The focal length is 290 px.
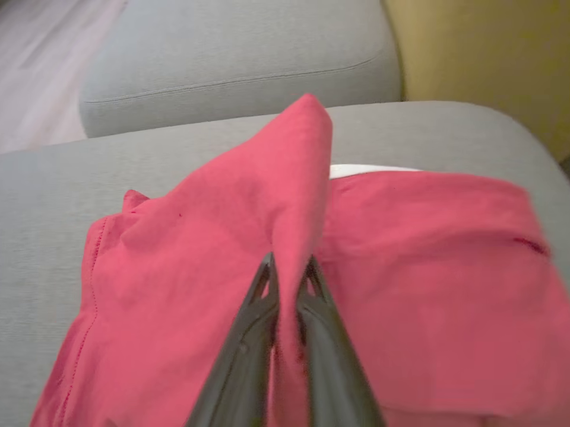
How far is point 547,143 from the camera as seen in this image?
1.459 ft

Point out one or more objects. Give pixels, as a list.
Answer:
- red garment (172, 267)

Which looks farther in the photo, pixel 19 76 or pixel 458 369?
pixel 19 76

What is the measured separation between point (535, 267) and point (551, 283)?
1.4 cm

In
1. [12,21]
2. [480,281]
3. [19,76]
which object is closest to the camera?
[480,281]

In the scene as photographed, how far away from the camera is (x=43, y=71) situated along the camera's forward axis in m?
1.44

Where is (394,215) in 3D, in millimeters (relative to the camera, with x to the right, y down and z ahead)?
(71, 1, 189)

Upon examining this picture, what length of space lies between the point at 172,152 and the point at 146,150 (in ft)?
0.12

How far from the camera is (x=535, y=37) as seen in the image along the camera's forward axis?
1.085 feet

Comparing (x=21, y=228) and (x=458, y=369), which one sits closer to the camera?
(x=458, y=369)

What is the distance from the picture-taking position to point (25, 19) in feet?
6.49

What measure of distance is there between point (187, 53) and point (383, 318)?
51.5 centimetres

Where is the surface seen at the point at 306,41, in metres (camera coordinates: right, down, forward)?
(0.033, -0.268, 0.475)

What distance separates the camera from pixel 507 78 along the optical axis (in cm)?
37.3

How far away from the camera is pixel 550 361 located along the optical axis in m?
0.14

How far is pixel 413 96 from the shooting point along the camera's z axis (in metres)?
0.46

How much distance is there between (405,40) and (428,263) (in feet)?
1.39

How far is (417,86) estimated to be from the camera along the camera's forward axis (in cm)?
44.7
